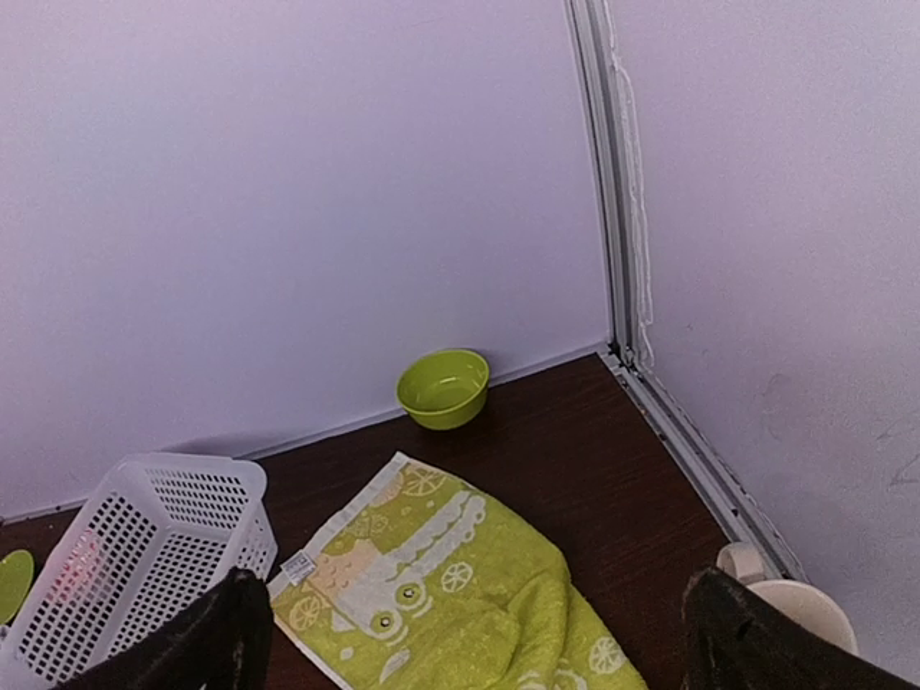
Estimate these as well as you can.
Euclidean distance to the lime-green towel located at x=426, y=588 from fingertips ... 361 mm.
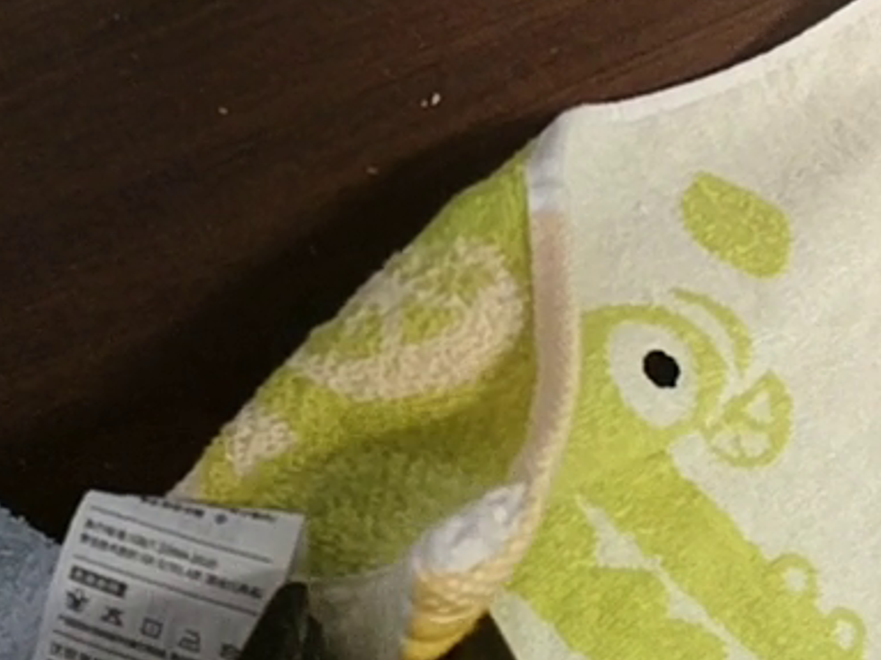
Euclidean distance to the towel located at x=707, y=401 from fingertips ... 107 mm.
